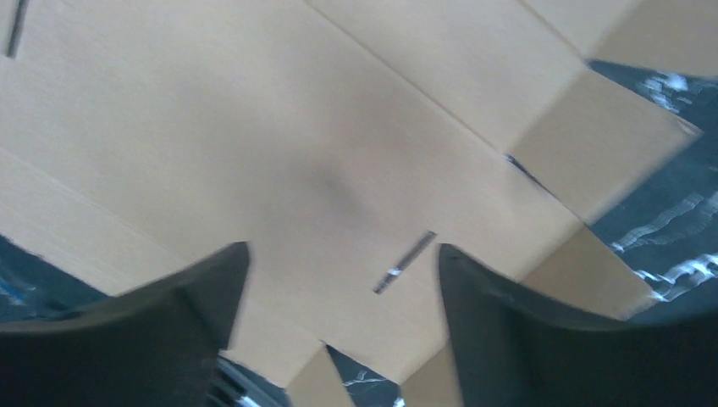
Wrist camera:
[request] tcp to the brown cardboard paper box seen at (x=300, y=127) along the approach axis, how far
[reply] 3.4 inches.
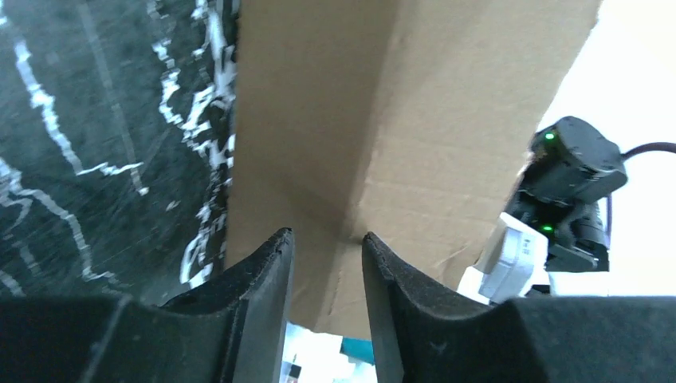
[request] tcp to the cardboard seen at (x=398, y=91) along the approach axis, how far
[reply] 0.9 inches.
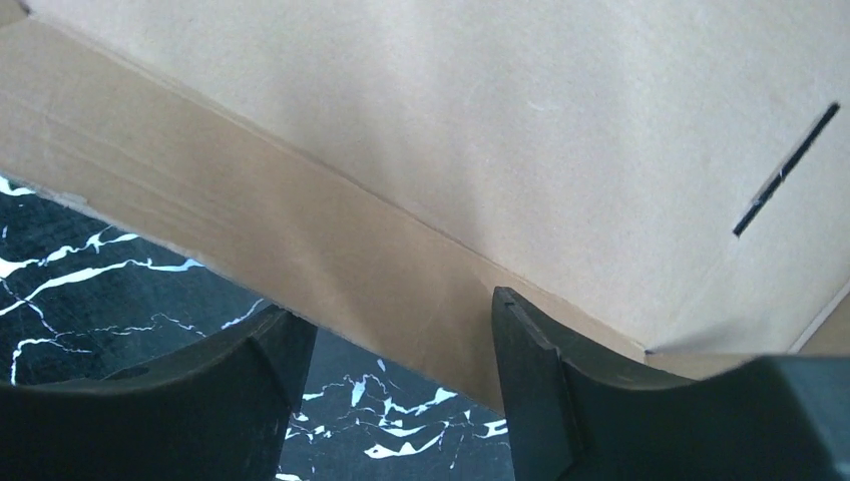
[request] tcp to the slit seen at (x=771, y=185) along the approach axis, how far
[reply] 1.8 inches.
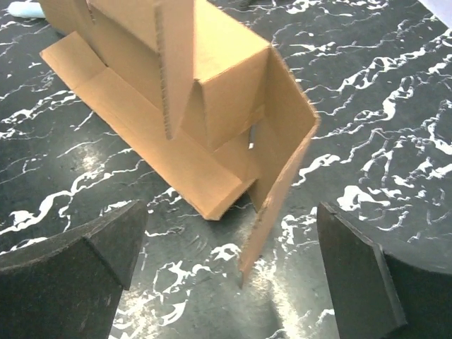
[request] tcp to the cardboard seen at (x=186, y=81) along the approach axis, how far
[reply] 2.3 inches.
